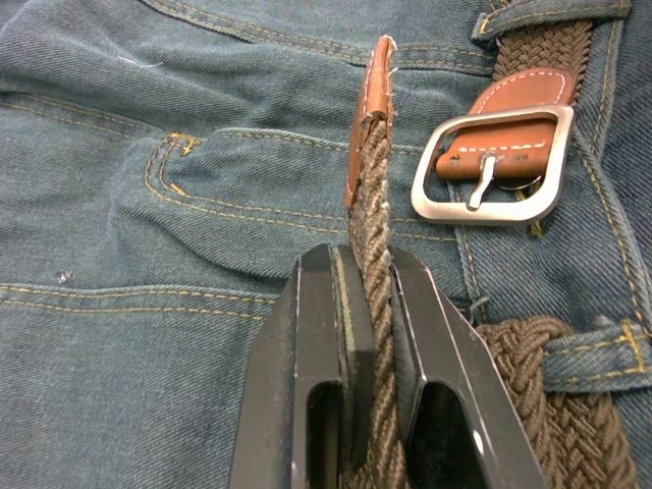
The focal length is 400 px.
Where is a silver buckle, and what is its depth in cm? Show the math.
Position in the image: (526, 211)
Opposite edges: (419, 164), (564, 164)
Size in the image = 564 - 419 = 145 px
Actual size ~ 3.6 cm
Depth = focal length * actual size / size in the image = 400 * 3.6 / 145 = 9.9 cm
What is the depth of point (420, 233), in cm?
10.9
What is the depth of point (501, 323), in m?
0.087
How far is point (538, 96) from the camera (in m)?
0.111
